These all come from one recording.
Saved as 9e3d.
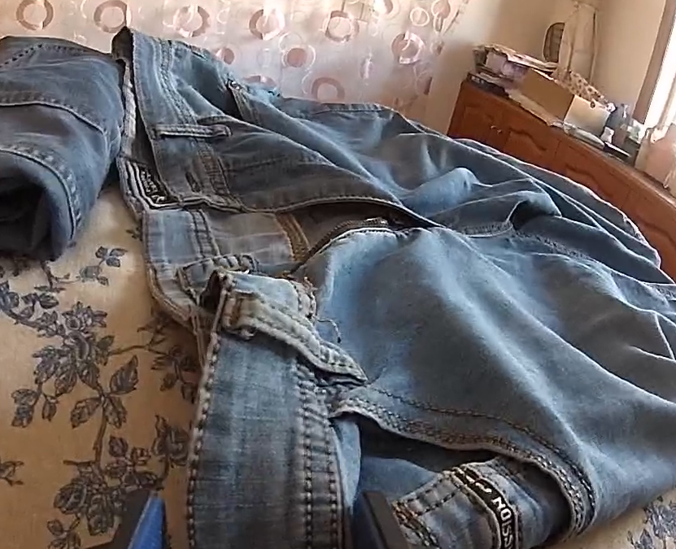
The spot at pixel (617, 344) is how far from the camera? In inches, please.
10.0
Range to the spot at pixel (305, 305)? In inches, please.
6.3
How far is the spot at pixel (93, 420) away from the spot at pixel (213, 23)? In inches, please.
81.5
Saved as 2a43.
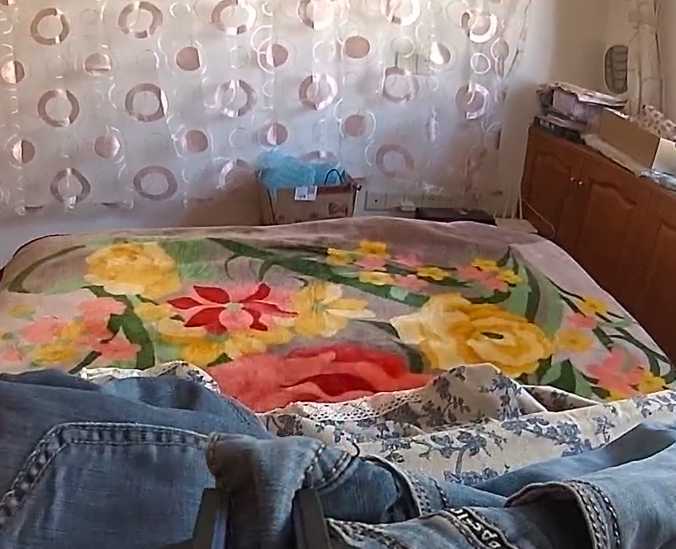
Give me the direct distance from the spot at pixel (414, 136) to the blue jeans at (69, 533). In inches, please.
77.6
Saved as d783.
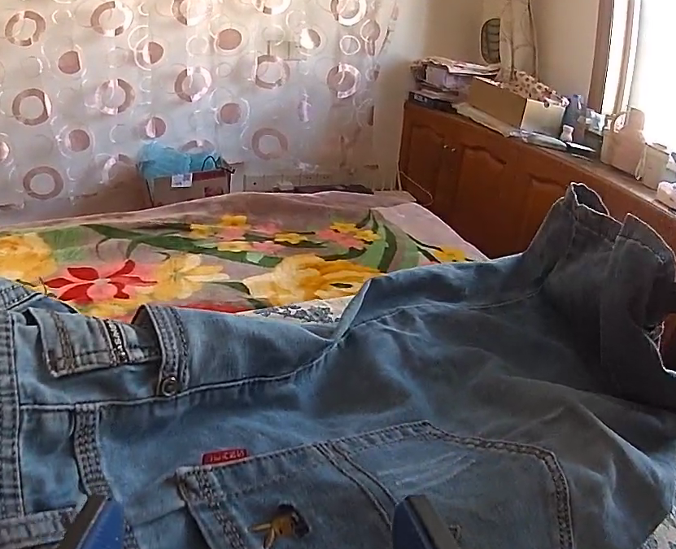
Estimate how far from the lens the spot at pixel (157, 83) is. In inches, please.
69.4
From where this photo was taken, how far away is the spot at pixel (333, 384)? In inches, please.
10.9
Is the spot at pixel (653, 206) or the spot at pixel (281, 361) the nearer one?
spot at pixel (281, 361)
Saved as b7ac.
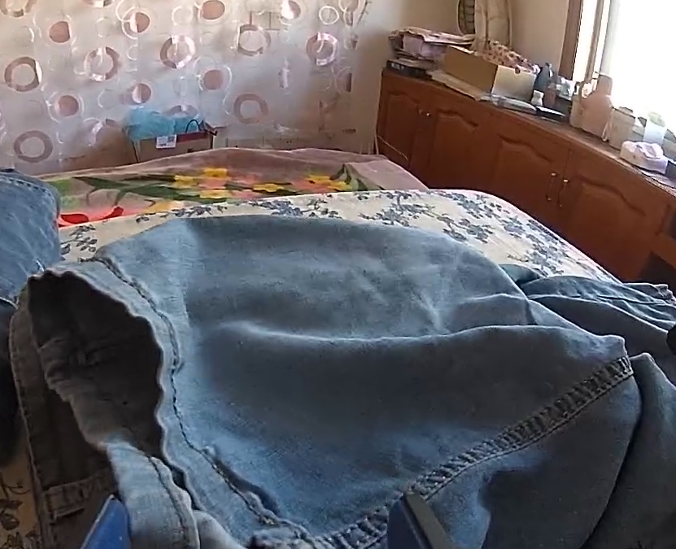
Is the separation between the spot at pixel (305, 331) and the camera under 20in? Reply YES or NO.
YES
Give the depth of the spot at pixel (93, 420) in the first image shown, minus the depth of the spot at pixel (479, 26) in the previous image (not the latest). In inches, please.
-81.8
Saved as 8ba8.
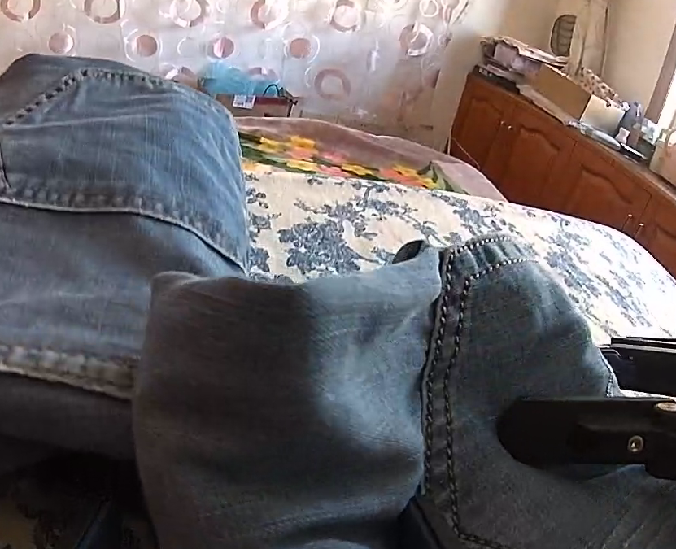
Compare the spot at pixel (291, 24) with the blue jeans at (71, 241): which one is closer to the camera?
blue jeans at (71, 241)
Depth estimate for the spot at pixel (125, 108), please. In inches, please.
8.7
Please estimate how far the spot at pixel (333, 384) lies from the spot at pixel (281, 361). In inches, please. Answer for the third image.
1.4
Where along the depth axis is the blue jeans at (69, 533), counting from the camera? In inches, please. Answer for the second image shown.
5.4
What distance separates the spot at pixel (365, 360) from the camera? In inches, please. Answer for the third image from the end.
11.6
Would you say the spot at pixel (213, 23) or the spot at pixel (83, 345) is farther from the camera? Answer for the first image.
spot at pixel (213, 23)
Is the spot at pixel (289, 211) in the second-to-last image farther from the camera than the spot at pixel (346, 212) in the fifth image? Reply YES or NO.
YES
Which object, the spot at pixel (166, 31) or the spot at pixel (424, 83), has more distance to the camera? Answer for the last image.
spot at pixel (424, 83)
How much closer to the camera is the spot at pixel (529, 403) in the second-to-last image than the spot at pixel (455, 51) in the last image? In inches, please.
75.2
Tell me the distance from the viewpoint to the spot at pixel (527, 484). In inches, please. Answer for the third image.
8.6
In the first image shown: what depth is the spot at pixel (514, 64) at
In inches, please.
79.6
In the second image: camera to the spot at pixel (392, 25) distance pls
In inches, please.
68.9
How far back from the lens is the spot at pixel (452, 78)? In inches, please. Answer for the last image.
85.7
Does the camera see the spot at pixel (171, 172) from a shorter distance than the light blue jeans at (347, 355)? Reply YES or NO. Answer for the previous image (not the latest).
NO
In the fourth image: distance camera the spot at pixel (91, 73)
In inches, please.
67.7
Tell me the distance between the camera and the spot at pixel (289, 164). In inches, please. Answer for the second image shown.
73.5
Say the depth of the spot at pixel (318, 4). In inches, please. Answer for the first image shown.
76.1
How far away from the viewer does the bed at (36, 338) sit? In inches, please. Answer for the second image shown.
29.2
